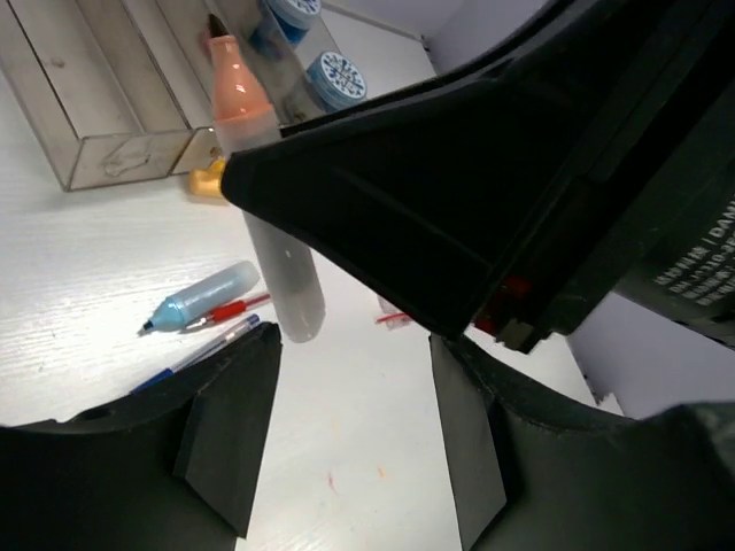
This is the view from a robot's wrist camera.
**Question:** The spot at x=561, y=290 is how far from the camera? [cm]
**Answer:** ~10.4 centimetres

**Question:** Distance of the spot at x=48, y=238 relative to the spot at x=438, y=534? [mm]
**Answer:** ~398 millimetres

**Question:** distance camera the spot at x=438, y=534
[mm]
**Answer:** ~410 millimetres

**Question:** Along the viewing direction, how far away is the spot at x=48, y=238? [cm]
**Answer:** ~29.8 centimetres

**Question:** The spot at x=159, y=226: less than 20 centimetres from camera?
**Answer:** no

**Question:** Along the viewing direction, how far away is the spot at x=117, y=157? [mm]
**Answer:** ~310 millimetres

